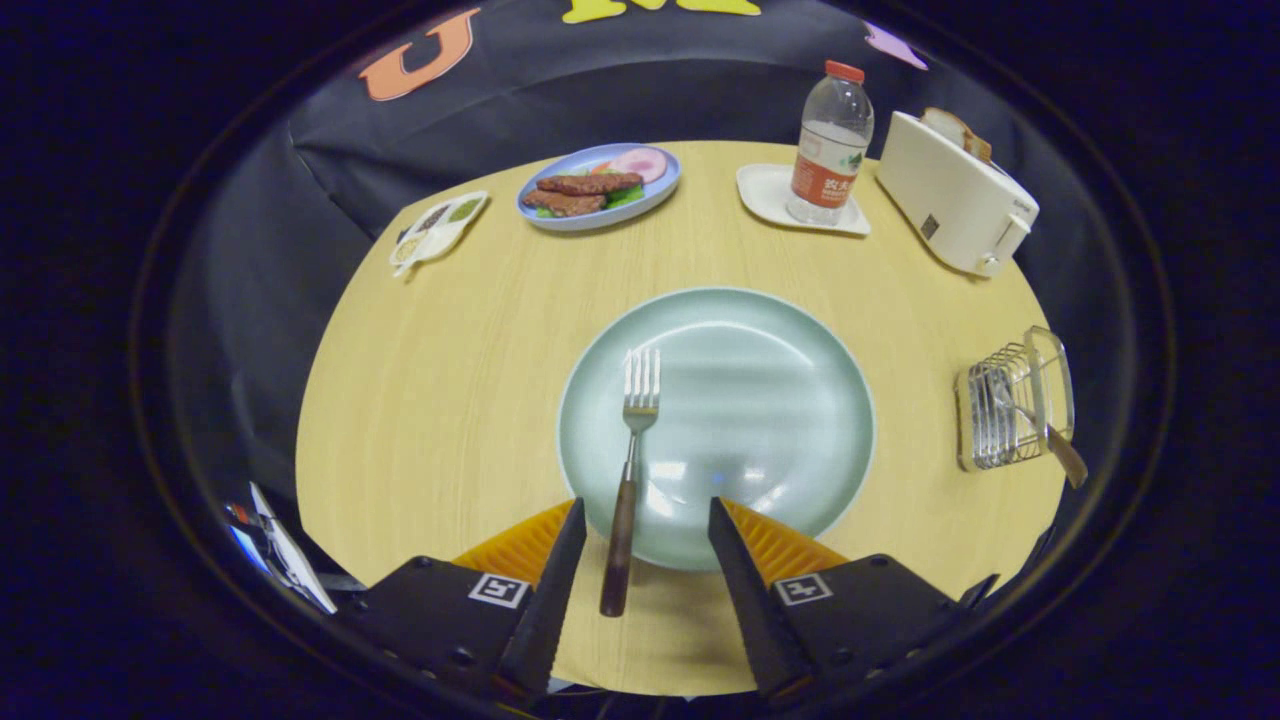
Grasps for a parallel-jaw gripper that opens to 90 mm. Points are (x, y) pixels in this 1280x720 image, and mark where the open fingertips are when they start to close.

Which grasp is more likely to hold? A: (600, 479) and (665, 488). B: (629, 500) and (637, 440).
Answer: A

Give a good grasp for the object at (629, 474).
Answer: [[607, 480], [657, 482]]

